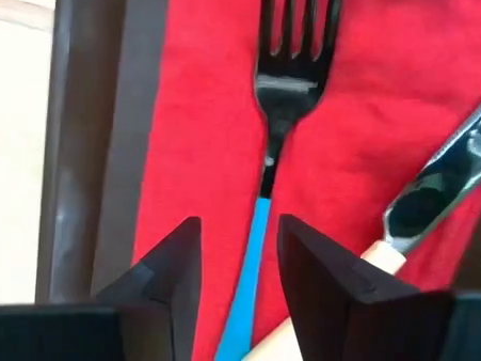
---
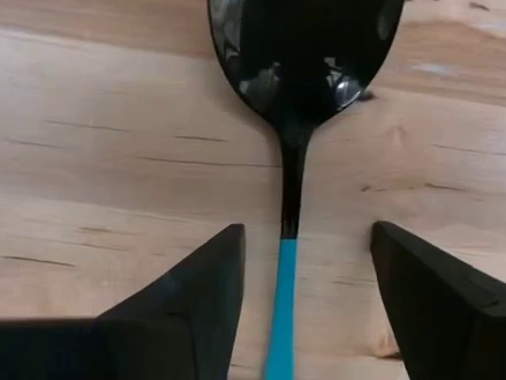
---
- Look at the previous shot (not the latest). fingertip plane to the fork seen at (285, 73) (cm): 3.1
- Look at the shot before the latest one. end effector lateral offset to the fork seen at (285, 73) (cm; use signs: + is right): 1.8
